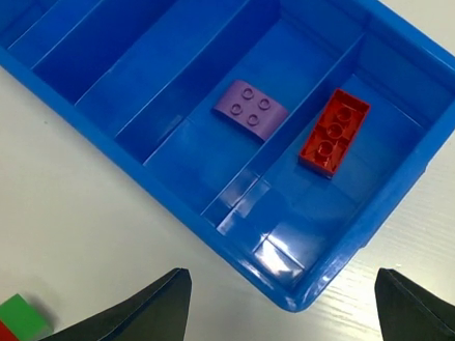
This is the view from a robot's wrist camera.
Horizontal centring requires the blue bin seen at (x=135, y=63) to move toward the right.
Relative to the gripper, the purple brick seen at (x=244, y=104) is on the left.
